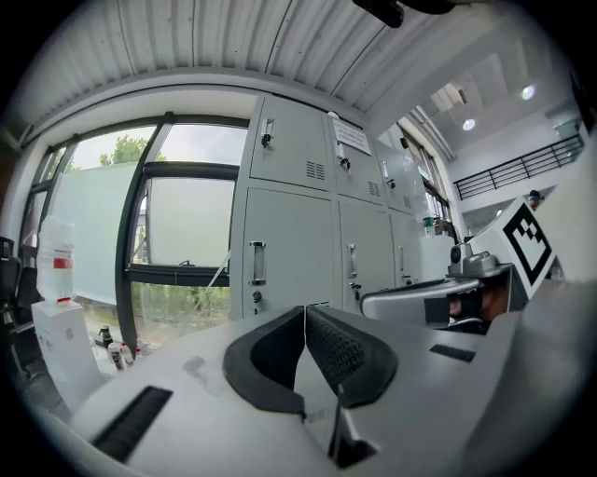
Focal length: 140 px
The surface at column 314, row 281 has a depth from the camera of 38.5 cm.
Along the camera's viewing axis, the surface at column 375, row 172 is 58.5 cm out.
From the viewpoint of this photo, the surface at column 399, row 173 is 69.6 cm away.
The depth of the surface at column 329, row 213 is 44.1 cm.
